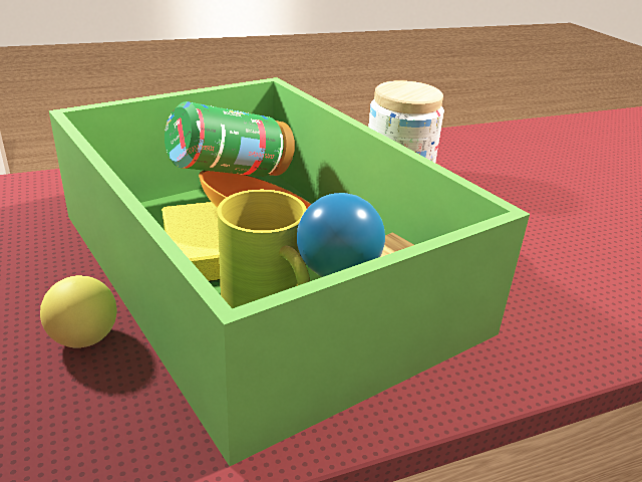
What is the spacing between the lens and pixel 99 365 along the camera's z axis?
0.48 metres

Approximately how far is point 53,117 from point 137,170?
0.356 feet

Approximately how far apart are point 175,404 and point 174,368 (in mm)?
27

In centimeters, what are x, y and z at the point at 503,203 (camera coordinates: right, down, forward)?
(14.4, -3.0, 48.7)

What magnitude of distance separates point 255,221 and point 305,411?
0.18 meters

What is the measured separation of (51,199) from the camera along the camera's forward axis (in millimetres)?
700

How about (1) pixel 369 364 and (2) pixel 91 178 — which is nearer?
(1) pixel 369 364

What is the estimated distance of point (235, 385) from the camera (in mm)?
372

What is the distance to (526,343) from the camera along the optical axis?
52.8 cm

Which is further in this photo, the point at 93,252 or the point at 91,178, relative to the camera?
the point at 93,252

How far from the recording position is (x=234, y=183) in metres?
0.66

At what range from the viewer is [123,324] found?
0.52 metres

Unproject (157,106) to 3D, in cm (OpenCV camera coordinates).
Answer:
(-17.4, -14.3, 65.6)

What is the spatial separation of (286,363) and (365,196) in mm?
278

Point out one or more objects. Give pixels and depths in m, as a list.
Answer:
- mug [259, 252]: 0.470 m
- ball [78, 311]: 0.463 m
- jar [228, 141]: 0.594 m

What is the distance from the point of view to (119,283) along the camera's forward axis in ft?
1.77

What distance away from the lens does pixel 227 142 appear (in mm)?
593

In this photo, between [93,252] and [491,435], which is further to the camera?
[93,252]
